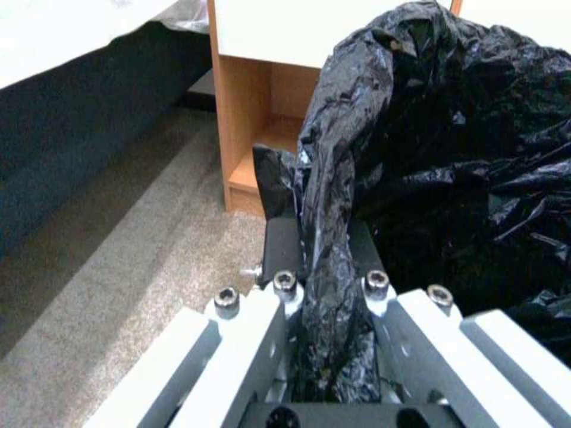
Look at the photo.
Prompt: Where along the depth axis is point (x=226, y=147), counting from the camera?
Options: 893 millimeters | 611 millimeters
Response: 611 millimeters

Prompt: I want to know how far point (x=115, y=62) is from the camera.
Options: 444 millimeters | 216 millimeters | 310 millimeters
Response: 444 millimeters

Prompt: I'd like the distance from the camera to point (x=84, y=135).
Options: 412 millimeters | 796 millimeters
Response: 412 millimeters

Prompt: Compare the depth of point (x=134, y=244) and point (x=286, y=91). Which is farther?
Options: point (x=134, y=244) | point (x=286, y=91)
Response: point (x=286, y=91)

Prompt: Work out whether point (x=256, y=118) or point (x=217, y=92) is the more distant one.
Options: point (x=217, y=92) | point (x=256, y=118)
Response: point (x=256, y=118)

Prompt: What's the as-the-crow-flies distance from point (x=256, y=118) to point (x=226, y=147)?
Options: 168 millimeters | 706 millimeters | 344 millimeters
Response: 168 millimeters

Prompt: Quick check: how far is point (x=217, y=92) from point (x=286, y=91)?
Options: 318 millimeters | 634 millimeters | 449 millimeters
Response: 318 millimeters

